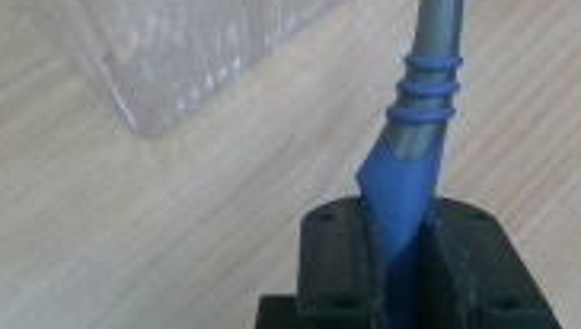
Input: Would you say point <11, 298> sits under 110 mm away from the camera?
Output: No
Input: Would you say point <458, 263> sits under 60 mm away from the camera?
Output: No
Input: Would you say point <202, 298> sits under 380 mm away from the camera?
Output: Yes
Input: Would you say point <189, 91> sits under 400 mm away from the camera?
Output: Yes
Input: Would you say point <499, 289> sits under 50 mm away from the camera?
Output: No
